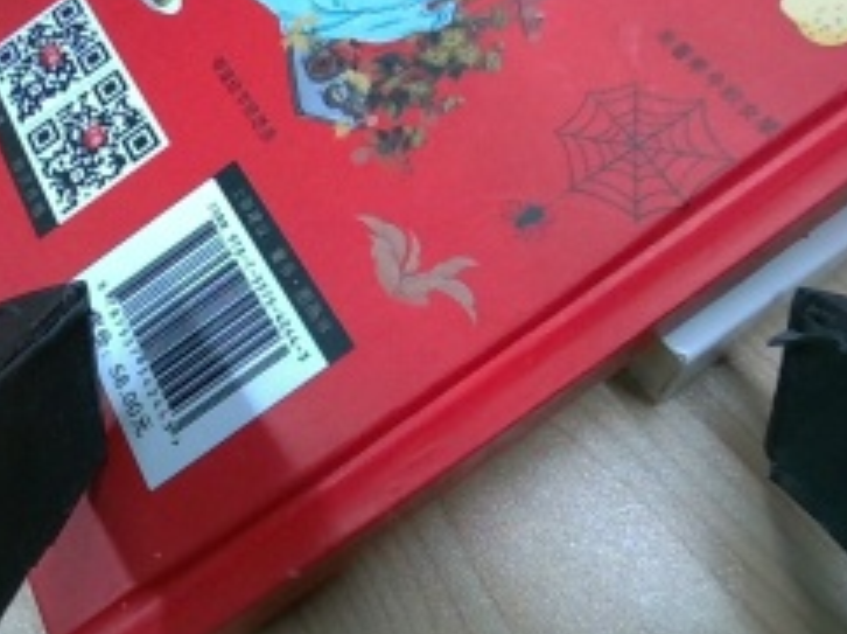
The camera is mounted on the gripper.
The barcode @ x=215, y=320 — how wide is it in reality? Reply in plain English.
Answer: The span of the barcode @ x=215, y=320 from edge to edge is 15 mm.
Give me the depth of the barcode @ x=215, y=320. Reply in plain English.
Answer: In this image, the depth of the barcode @ x=215, y=320 is roughly 90 mm.
